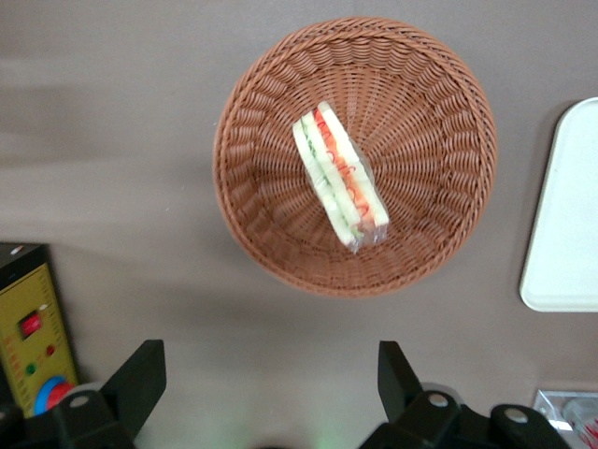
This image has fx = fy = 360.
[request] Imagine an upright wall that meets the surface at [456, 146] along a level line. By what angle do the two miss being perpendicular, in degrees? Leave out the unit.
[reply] 61
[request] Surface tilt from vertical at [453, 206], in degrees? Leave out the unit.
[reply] 29
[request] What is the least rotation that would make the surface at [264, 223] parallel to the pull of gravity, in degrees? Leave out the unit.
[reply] 32
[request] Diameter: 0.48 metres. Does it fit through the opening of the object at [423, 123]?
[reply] No
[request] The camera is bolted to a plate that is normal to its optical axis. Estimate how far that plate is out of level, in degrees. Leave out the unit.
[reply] 20
